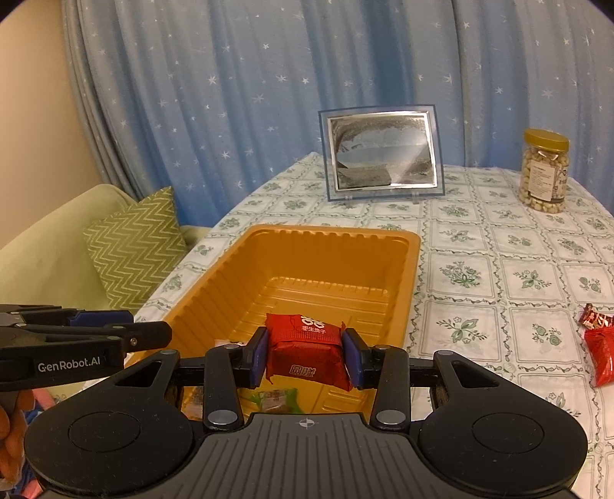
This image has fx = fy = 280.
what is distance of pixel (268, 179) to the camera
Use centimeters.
92.2cm.

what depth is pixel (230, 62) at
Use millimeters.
692mm.

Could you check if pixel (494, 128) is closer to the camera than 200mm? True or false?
False.

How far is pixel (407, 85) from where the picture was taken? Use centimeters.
59.8cm.

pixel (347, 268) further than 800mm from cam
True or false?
False.

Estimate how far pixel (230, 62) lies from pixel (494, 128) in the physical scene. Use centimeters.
78.0cm.

